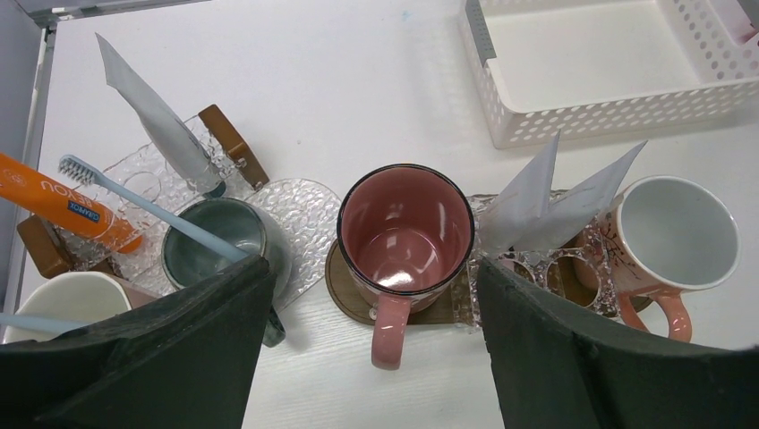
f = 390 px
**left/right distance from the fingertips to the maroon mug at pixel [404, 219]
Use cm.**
2.0 cm to the right

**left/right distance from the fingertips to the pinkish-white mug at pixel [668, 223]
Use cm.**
22.4 cm to the right

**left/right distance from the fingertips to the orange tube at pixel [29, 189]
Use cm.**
24.1 cm to the left

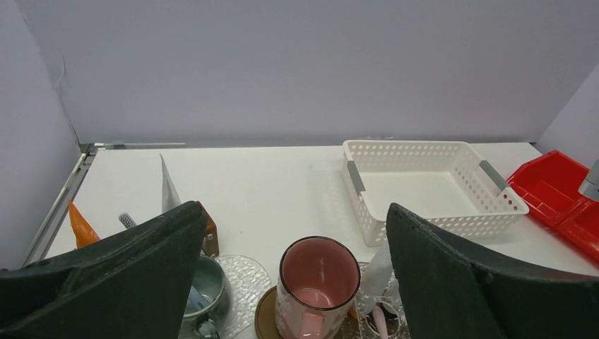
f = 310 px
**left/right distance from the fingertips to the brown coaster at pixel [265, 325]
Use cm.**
4.4 cm to the left

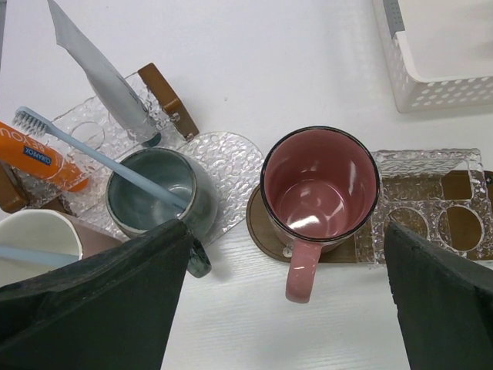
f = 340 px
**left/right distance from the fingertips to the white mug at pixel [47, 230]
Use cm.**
20.5 cm to the left

